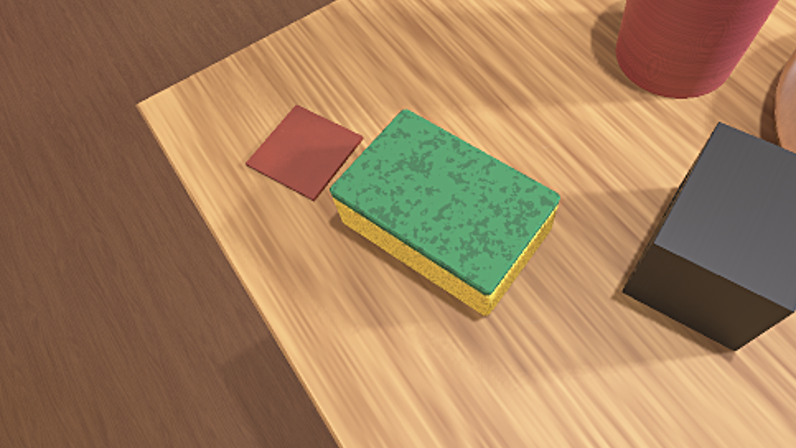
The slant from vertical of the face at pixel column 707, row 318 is 0°.
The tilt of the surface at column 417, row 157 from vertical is 90°.
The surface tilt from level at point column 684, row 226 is 0°.
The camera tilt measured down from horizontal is 60°.
